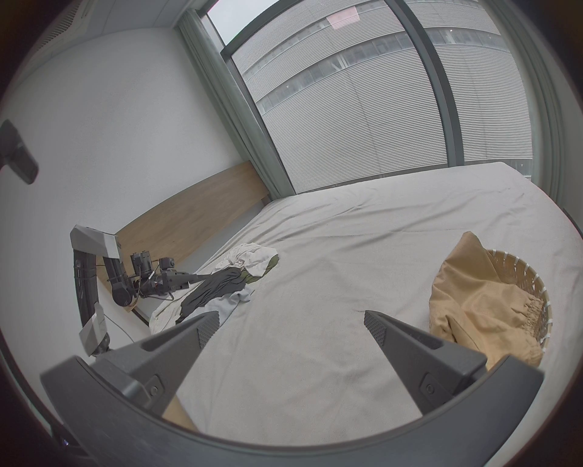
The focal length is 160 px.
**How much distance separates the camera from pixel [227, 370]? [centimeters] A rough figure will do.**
31

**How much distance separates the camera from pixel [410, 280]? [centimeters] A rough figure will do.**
32

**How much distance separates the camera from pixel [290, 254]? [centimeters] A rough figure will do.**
66

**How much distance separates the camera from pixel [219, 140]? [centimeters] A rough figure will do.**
125

